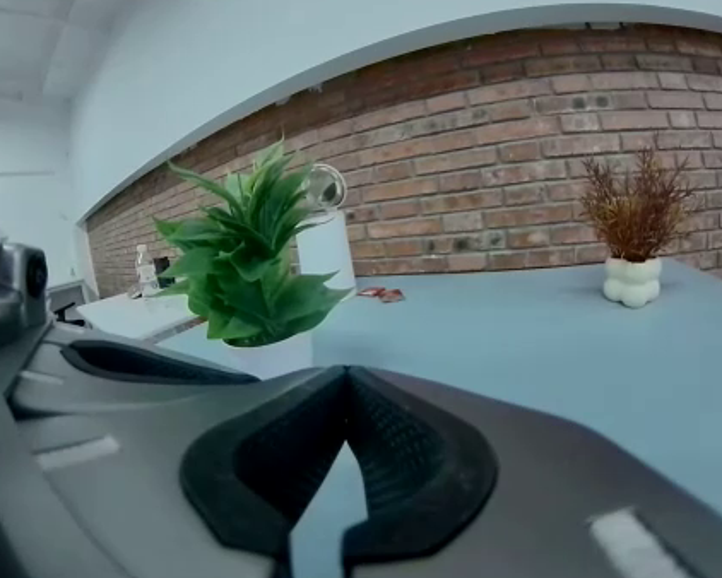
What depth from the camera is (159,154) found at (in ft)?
3.066

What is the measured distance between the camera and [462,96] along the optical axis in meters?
0.553

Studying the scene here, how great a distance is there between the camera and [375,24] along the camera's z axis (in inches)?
17.81

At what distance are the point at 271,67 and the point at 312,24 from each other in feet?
0.610

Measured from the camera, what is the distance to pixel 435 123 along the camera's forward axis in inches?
23.86

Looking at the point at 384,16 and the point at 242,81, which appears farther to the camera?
the point at 242,81

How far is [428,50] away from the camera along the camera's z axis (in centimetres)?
53.3

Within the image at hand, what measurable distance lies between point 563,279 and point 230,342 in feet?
2.142

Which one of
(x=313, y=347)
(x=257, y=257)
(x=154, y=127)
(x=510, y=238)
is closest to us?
(x=257, y=257)

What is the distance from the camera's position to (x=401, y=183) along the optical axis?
698mm

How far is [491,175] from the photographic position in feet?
1.965

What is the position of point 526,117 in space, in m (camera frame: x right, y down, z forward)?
(0.438, -0.425, 0.513)

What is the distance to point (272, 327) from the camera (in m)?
0.250

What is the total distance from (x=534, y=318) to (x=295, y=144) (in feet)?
2.796

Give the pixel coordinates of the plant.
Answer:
(245, 260)

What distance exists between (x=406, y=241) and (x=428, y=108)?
1.282ft

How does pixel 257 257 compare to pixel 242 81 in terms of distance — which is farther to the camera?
pixel 242 81

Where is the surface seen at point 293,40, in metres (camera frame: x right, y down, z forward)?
(-0.198, -0.734, 0.538)
